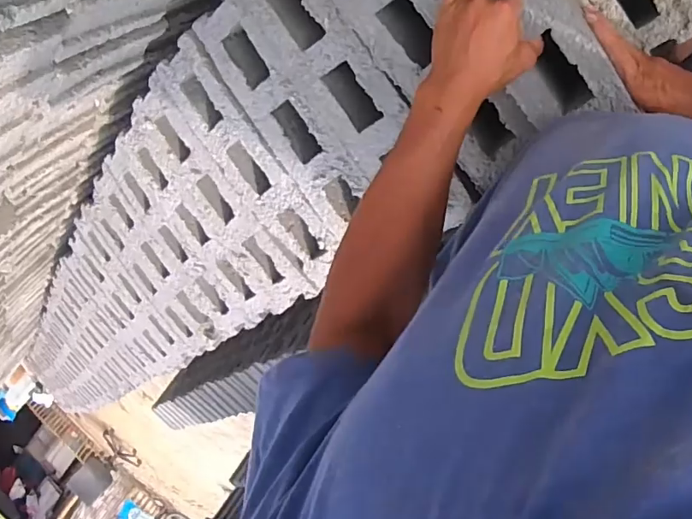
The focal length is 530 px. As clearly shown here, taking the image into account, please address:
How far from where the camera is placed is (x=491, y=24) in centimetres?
39.7

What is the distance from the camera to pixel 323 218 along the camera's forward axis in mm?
693

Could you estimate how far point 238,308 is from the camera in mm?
921

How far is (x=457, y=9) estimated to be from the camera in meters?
0.42

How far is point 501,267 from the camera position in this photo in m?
0.25

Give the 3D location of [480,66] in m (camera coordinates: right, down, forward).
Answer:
(0.107, -0.161, 0.407)

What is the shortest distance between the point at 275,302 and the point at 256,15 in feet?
1.47

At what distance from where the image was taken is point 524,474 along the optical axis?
0.16 m

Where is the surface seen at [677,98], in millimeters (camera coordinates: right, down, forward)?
(297, -148, 393)

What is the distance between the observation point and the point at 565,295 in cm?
21.4

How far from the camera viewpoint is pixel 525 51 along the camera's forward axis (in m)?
0.42

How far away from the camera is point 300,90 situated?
1.961 ft

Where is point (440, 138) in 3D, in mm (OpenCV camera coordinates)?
(75, -98, 412)
